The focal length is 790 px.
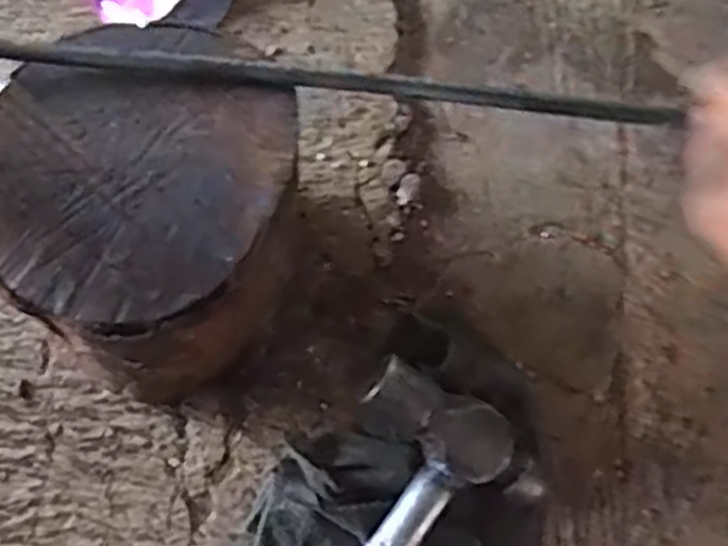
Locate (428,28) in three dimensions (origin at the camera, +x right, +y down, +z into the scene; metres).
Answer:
(0.055, -0.213, 0.695)

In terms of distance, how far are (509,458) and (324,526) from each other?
133 millimetres

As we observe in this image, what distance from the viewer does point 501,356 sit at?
0.61 m

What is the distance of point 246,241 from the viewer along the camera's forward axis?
0.42 meters

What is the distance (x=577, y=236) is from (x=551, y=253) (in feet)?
0.09

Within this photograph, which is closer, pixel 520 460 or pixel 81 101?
pixel 81 101

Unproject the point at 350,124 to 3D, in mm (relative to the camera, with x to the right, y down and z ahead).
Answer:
(-13, -123, 659)

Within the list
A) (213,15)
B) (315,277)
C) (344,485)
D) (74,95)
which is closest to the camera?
(74,95)

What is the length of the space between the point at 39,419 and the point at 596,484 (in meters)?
0.41

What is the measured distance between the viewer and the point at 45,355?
1.968ft

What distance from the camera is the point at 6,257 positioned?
41.6 cm

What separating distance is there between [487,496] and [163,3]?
0.48 metres

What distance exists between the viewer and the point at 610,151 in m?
0.67

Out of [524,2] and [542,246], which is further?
[524,2]

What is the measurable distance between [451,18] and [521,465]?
0.38 metres

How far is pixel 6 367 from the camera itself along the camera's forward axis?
0.60m

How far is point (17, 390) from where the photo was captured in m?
0.59

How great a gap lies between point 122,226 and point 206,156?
0.06 m

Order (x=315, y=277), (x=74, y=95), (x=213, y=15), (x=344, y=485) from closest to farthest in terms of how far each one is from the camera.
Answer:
1. (x=74, y=95)
2. (x=344, y=485)
3. (x=315, y=277)
4. (x=213, y=15)

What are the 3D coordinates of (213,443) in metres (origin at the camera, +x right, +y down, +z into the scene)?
(-0.112, 0.126, 0.584)

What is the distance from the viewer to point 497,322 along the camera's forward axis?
622mm

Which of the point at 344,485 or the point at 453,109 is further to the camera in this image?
the point at 453,109

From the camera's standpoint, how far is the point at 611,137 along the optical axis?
67.0 centimetres
